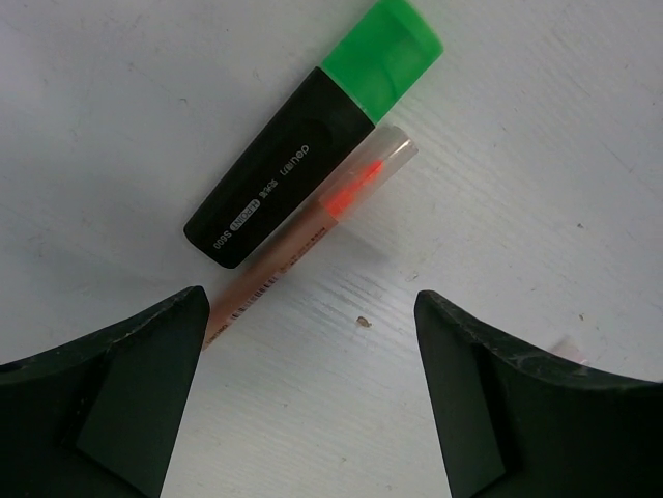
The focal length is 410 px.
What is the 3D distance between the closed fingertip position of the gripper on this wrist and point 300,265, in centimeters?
1.9

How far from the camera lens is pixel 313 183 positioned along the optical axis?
5.57 inches

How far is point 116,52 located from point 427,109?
0.349 feet

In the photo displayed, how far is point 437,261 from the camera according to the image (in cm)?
17.0

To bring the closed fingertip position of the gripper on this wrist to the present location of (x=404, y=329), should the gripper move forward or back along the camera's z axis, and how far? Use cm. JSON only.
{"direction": "forward", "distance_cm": 3.1}

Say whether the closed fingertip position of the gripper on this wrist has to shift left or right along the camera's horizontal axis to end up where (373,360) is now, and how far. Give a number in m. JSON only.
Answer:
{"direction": "right", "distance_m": 0.028}

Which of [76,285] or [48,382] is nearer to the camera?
[48,382]

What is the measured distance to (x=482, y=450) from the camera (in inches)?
3.41

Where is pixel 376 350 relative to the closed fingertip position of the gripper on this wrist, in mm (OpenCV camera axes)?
(29, 27, 33)

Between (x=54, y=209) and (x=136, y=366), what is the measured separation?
8.2 cm

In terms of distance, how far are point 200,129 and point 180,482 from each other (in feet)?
0.549

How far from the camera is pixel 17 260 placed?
149 millimetres

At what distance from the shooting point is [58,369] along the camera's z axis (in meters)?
0.074

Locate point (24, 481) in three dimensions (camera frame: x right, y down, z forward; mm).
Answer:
(-48, 37, 65)

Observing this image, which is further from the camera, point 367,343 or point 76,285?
point 367,343

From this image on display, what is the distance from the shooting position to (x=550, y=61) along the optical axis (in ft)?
0.480

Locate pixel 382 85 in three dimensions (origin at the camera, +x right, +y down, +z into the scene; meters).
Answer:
(0.019, -0.053, 0.128)

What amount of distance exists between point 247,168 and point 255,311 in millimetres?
62

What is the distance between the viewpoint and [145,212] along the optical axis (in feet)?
0.487

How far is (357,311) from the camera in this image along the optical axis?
0.572ft

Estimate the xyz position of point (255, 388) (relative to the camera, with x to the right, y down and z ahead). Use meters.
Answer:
(-0.031, 0.061, 0.182)

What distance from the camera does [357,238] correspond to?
0.162 meters

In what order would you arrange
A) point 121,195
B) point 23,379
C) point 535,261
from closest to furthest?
1. point 23,379
2. point 121,195
3. point 535,261

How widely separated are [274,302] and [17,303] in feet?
0.323

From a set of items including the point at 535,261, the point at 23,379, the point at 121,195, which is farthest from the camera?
the point at 535,261

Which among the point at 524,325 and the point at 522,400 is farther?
the point at 524,325

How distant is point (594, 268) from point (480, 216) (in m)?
0.064
